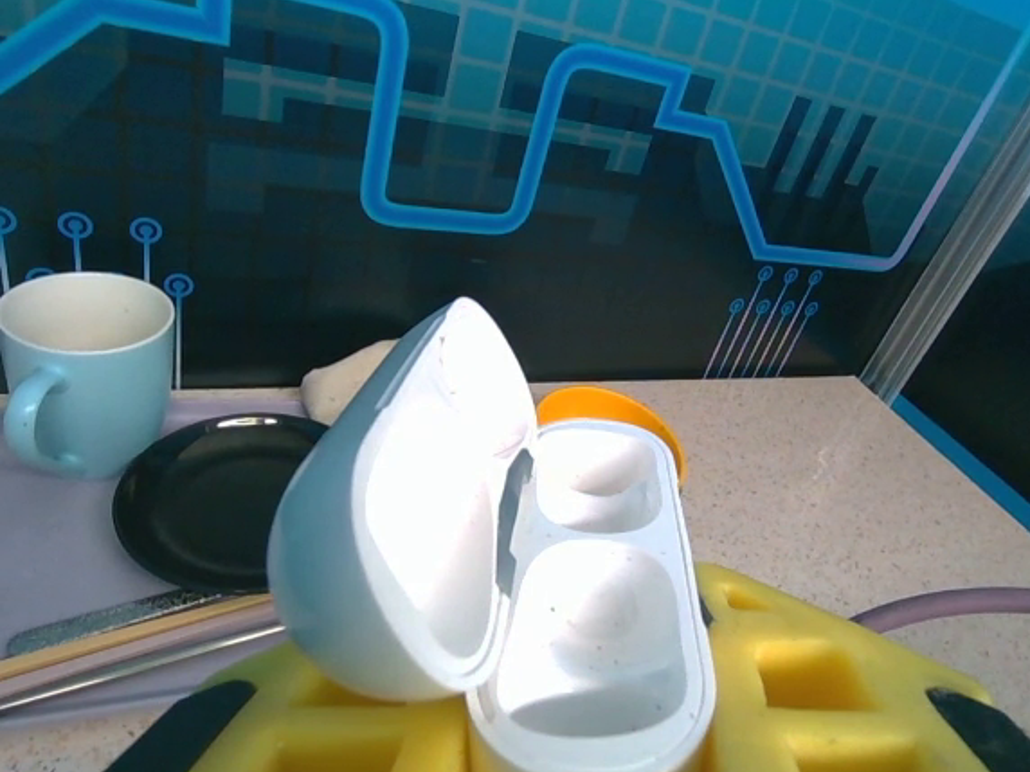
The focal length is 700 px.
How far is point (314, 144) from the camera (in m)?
0.46
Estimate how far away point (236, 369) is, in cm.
52.2
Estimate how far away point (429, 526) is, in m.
0.06
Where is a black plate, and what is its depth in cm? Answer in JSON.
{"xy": [198, 497], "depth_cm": 41.4}
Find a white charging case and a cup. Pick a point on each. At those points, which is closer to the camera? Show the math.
White charging case: pixel (487, 558), depth ≈ 7.1 cm
Cup: pixel (85, 335), depth ≈ 40.4 cm
Compare the depths: 7.1 < 40.4
Answer: white charging case
